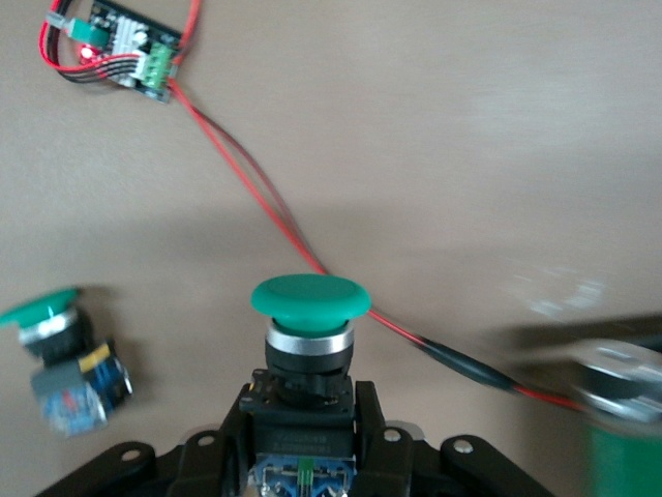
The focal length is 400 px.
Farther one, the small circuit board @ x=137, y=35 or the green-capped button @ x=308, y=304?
The small circuit board.
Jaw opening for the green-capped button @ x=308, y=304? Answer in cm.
3.7 centimeters.
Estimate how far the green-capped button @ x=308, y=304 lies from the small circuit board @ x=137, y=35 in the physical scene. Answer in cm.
16.6 centimeters.
